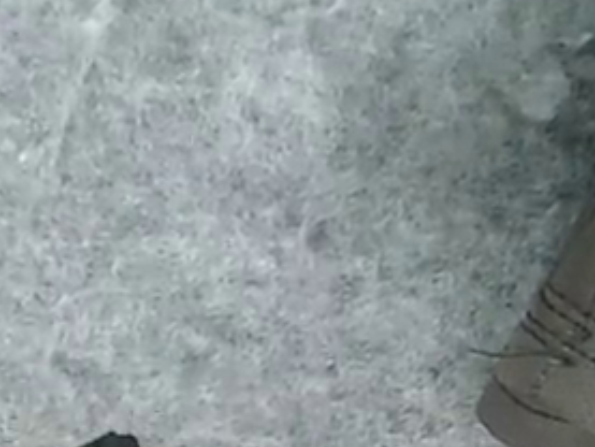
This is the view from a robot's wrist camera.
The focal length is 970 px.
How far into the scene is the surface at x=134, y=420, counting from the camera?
7.5 inches.
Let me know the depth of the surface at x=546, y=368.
6.4 inches.
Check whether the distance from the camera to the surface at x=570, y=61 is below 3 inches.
Nope.
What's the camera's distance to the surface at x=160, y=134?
6.7 inches.
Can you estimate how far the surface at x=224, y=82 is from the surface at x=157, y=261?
1.4 inches.
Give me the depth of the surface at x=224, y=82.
6.6 inches.
